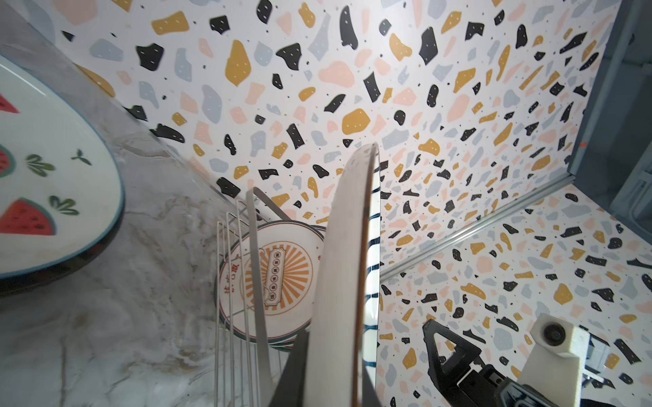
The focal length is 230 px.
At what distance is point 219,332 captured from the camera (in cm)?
31.6

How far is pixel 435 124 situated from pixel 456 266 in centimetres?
54.7

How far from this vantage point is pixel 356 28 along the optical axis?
40.2 centimetres

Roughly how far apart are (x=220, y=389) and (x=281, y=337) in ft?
0.318

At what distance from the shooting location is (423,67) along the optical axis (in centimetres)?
47.4

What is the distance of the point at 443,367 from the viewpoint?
274 millimetres

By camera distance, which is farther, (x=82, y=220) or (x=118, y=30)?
(x=118, y=30)

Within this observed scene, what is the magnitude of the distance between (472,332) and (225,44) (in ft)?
3.231

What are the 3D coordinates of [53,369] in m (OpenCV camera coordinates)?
(-0.204, 0.110, 0.172)

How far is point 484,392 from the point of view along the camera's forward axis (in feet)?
0.824

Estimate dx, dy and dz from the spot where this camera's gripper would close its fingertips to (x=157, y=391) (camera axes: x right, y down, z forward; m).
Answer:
(-0.162, 0.113, 0.131)

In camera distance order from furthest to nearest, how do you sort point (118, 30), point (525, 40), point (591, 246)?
point (591, 246) → point (525, 40) → point (118, 30)

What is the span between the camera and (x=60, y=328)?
18.6 centimetres

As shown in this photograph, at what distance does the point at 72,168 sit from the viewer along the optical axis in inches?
8.87

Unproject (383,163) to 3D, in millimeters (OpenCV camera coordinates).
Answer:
(163, -126, 610)

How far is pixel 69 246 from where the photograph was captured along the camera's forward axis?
190 millimetres

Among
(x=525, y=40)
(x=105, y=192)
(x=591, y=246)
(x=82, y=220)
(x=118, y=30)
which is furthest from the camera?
(x=591, y=246)

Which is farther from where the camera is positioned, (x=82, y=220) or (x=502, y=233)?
(x=502, y=233)

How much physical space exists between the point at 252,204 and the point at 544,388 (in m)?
0.390

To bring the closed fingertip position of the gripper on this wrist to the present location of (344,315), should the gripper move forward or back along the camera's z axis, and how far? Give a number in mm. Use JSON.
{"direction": "back", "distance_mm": 34}

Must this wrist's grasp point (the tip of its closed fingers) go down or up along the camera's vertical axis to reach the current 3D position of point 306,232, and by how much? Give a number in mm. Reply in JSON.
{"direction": "up", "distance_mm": 23}

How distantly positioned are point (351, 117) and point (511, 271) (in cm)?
76.7

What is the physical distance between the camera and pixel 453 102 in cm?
54.4

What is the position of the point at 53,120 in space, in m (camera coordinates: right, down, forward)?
(-0.268, -0.089, 0.227)

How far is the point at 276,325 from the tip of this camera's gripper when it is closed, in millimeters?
236

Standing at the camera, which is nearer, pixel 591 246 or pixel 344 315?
pixel 344 315

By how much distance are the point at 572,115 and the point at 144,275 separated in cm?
108.3
